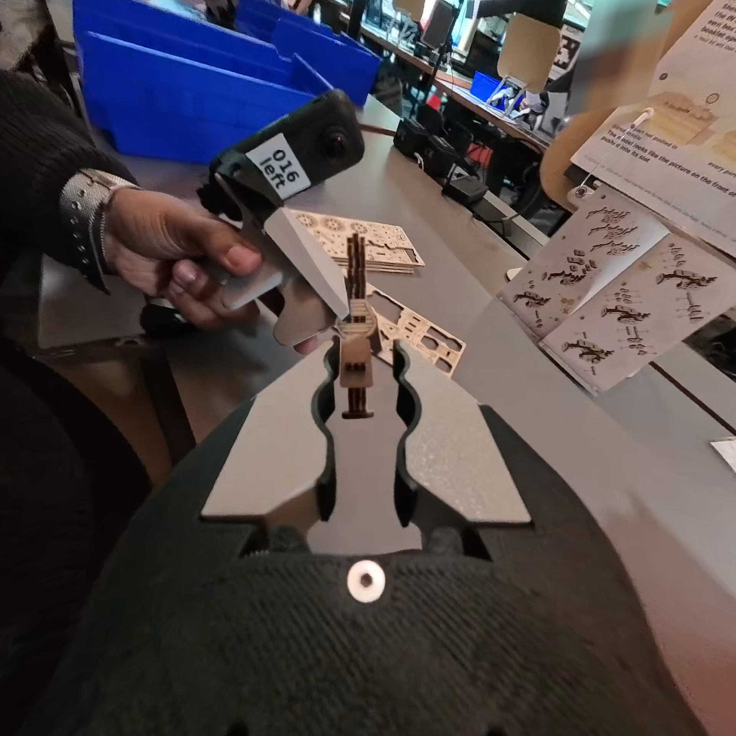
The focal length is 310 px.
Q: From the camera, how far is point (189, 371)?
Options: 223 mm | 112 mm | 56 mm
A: 223 mm
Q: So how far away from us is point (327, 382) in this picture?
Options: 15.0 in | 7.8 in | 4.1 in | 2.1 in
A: 4.1 in
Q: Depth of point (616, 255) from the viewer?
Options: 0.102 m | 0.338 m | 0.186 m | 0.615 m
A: 0.338 m
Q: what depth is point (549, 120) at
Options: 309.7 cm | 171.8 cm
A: 171.8 cm
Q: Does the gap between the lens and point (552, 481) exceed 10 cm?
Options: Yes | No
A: No
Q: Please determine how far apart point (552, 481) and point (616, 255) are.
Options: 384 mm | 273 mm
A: 384 mm
